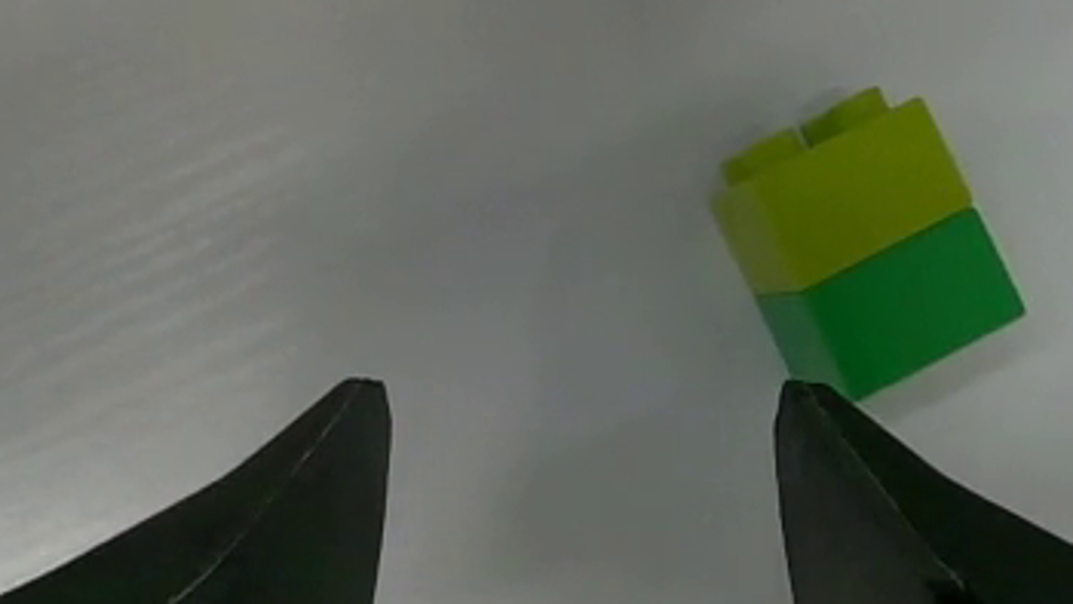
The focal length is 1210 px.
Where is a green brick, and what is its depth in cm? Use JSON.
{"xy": [862, 329], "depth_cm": 18.4}
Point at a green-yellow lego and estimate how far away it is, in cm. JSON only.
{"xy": [869, 259], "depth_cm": 18.5}
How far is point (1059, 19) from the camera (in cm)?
22.3
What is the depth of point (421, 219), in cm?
20.8
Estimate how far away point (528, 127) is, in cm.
21.1
